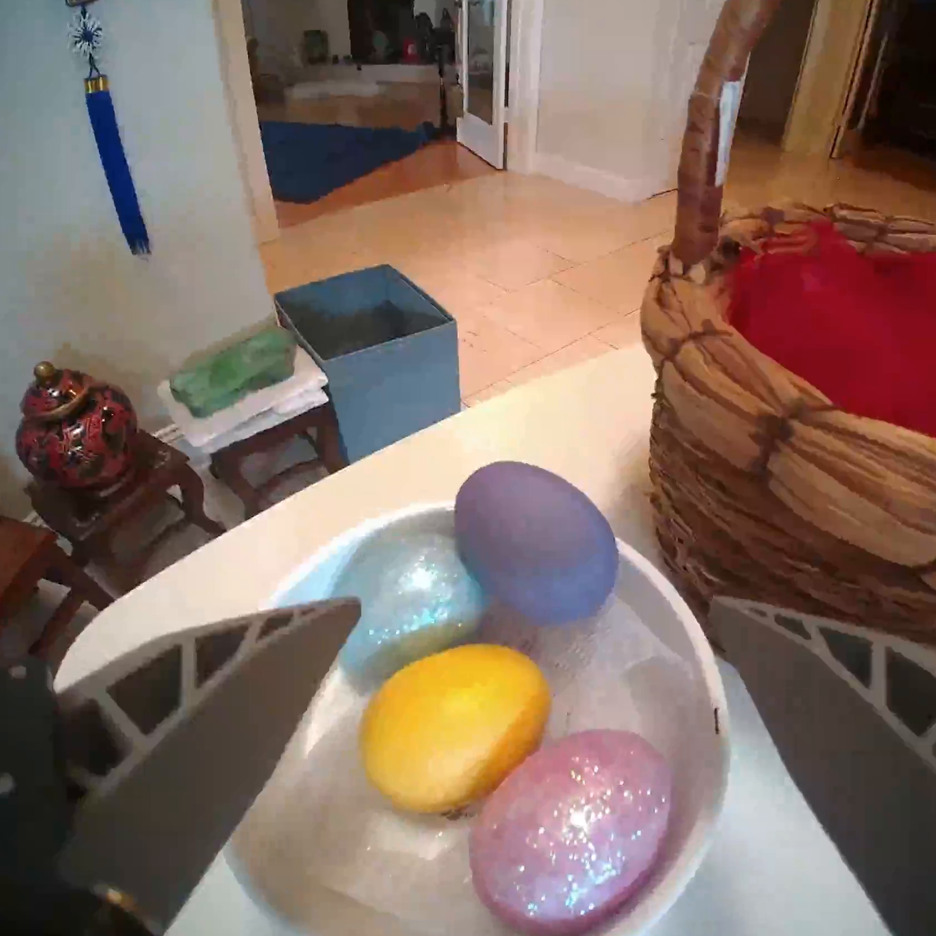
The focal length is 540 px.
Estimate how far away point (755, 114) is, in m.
4.30
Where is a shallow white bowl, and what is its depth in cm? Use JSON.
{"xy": [694, 684], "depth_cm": 14.8}
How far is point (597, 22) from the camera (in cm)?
246.7
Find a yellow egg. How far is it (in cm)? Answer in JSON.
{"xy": [455, 726], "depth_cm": 13.3}
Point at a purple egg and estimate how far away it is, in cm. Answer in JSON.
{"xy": [535, 544], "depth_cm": 14.5}
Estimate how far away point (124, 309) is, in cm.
99.6
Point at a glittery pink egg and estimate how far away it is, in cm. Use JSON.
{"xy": [571, 829], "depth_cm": 11.6}
